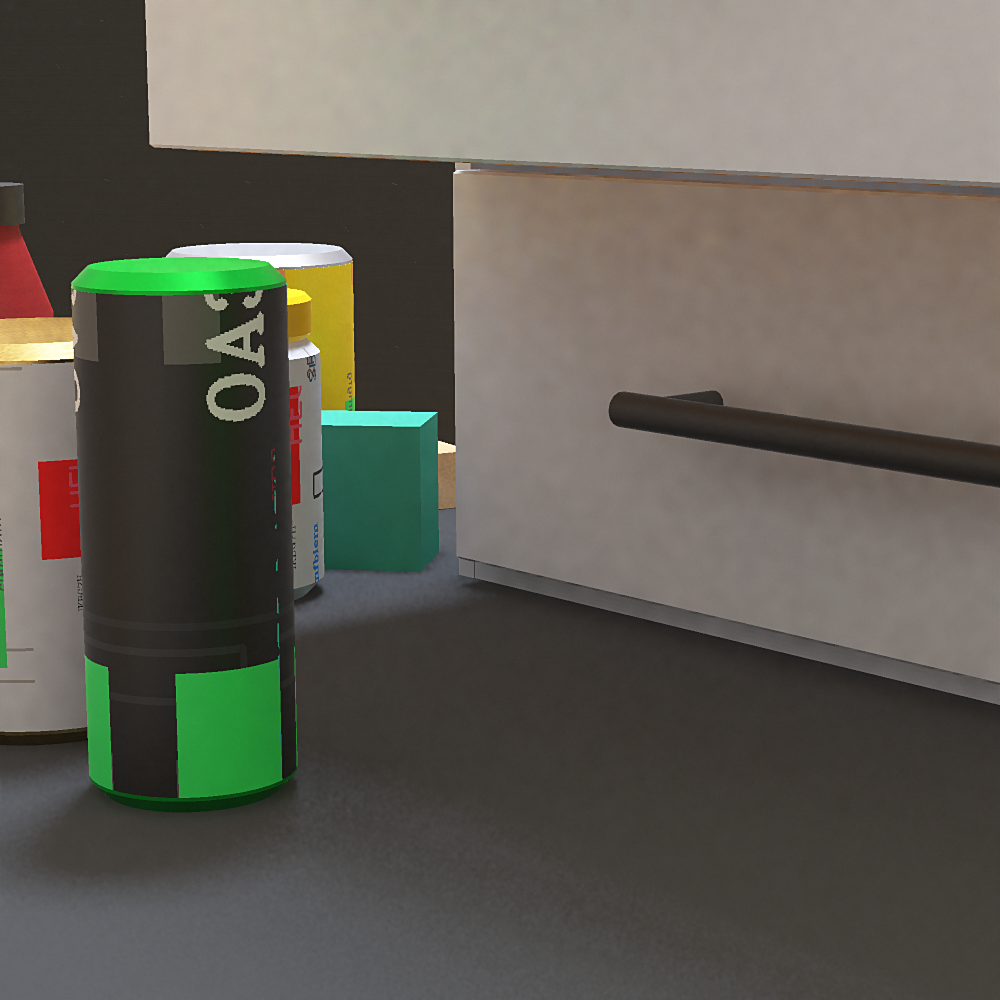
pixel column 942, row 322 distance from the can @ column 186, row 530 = 9 inches
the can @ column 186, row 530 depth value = 24 inches
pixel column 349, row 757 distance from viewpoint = 26 inches
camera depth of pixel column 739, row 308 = 30 inches
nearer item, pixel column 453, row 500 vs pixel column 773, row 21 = pixel column 773, row 21
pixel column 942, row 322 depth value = 27 inches
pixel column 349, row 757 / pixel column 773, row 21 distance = 9 inches
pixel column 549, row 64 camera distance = 25 inches
